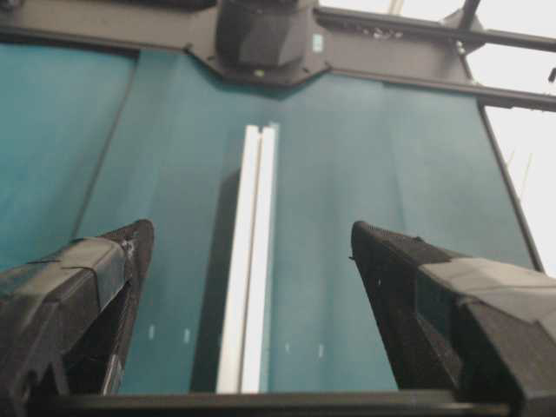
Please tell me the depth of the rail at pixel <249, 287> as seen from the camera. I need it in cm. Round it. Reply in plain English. About 52 centimetres.
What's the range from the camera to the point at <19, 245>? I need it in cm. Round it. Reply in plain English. The depth is 56 centimetres.
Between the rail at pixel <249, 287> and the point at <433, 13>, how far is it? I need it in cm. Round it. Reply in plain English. 77 centimetres
